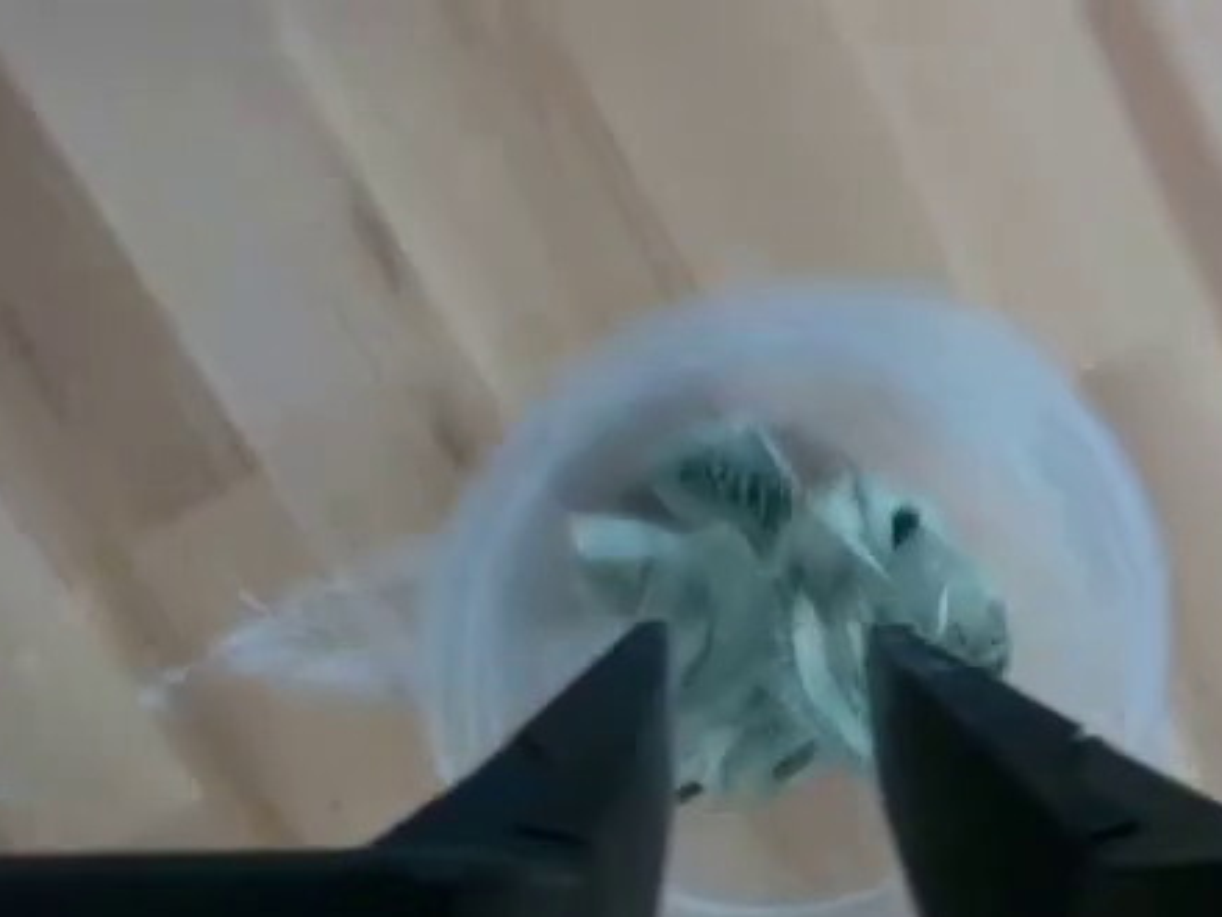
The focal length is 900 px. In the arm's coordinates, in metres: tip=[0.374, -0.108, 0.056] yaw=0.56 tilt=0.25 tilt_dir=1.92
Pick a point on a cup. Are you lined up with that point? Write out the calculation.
Cup: at (1076, 571)
Going straight down, the gripper lands at: (738, 593)
Gap right in the picture ≈ 0.073 m
Gap up in the picture ≈ -0.003 m
Picture right, in the arm's axes = (cos(yaw), sin(yaw)) = (cos(0.56), sin(0.56)) = (0.847, 0.531)
Picture up, in the arm's axes = (-sin(yaw), cos(yaw)) = (-0.531, 0.847)
Move = gap right × picture right + gap up × picture up = 0.073 × (0.847, 0.531) + (-0.003) × (-0.531, 0.847) = (0.063, 0.036) m
Target = tip + move = (0.374, -0.108) + (0.063, 0.036) = (0.437, -0.072) m
Distance to move = √(0.063² + 0.036²) = 0.073 m
Lined up (within 0.02 m)? 0.073 ≥ 0.02, so no
